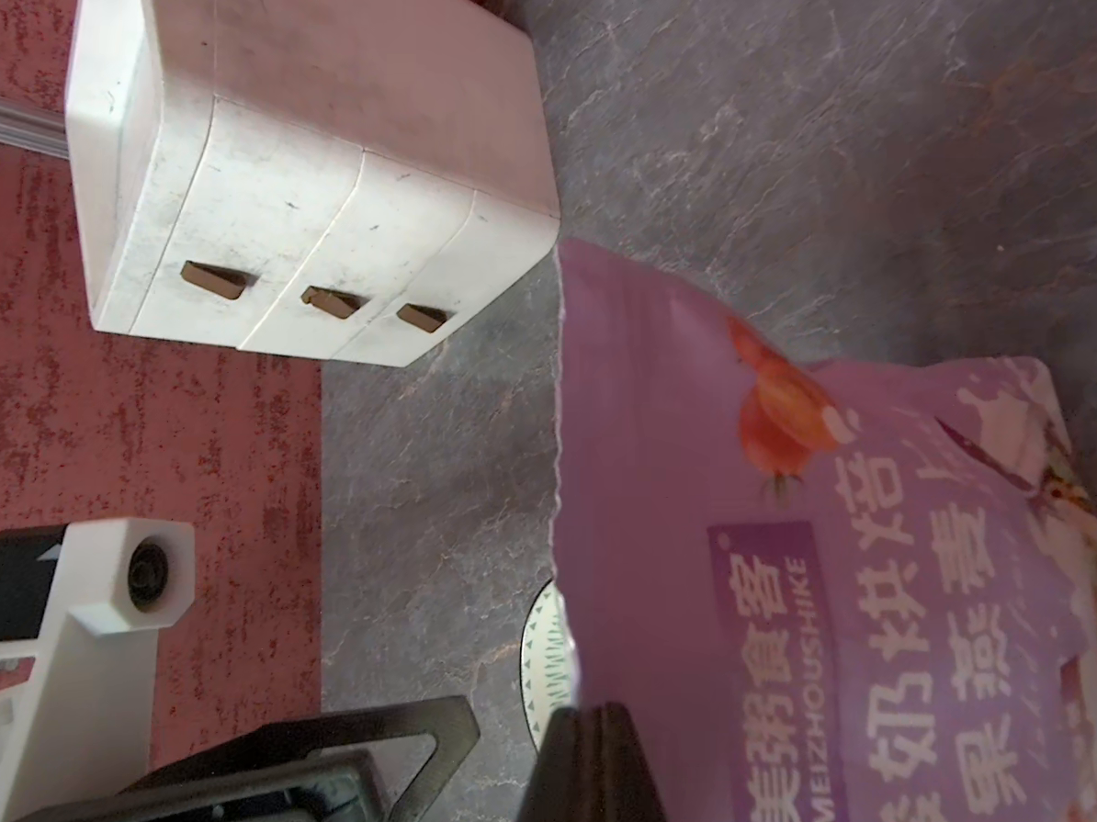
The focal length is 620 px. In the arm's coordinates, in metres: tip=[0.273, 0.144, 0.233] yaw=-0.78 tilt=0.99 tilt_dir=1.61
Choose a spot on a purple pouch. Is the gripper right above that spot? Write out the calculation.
Purple pouch: at (953, 661)
Going straight down, the gripper lands at: (1012, 590)
Gap right in the image ≈ 0.025 m (as if seen from straight overhead; perspective puts the point's pixel left of the landing spot)
Gap up in the image ≈ 0.003 m
Image right, in the arm's axes = (cos(yaw), sin(yaw)) = (cos(-0.78), sin(-0.78)) = (0.711, -0.703)
Image up, in the arm's axes = (-sin(yaw), cos(yaw)) = (0.703, 0.711)
Move = gap right · image right + gap up · image up = 0.025 · (0.711, -0.703) + 0.003 · (0.703, 0.711) = (0.020, -0.015) m
New position = tip + move = (0.273, 0.144) + (0.020, -0.015) = (0.293, 0.129) m
Distance to move = √(0.020² + (-0.015)²) = 0.025 m
Lined up (within 0.02 m)? 0.025 ≥ 0.02, so no
